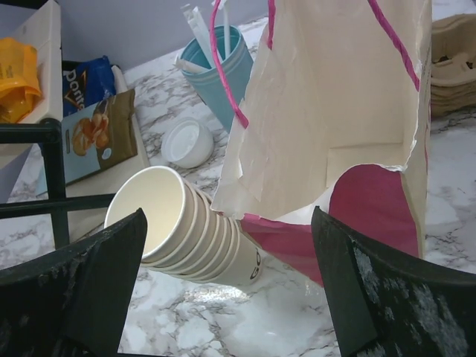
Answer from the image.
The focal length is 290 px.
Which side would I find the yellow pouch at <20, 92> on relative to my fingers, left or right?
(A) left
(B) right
A
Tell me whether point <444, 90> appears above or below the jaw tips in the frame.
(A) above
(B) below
A
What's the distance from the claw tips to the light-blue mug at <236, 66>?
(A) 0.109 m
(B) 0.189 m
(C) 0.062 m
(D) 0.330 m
D
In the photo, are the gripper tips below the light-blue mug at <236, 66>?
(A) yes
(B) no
A
